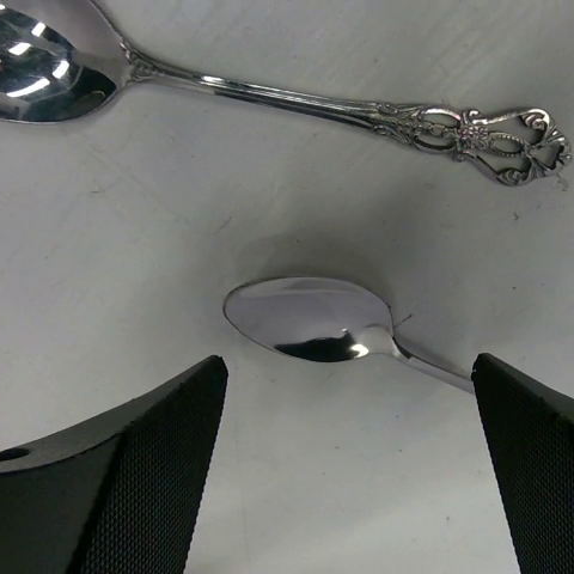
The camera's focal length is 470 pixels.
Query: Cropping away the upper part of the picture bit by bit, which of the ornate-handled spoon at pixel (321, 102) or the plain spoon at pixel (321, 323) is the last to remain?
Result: The plain spoon
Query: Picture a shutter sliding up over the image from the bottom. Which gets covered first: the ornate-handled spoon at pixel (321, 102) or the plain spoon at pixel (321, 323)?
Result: The plain spoon
